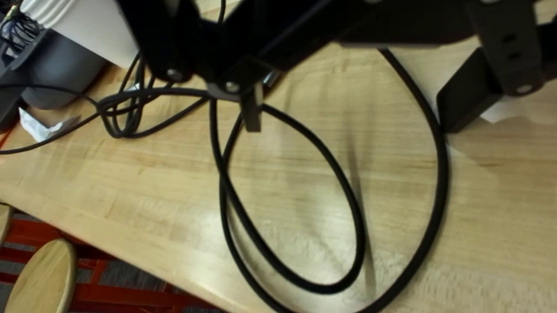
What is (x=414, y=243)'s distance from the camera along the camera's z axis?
0.154m

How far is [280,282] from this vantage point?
182mm

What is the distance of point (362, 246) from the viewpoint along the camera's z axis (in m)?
0.163

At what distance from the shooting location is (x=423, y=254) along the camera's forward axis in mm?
146

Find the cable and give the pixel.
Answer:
(443,174)

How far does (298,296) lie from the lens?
174 mm
